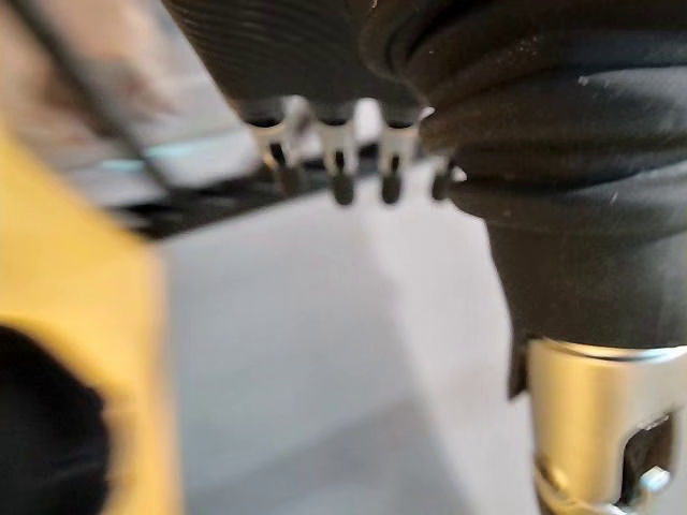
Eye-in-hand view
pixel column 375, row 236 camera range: 65.6 centimeters
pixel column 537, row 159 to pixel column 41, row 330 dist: 22.3 centimeters
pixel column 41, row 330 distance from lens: 16.1 centimeters
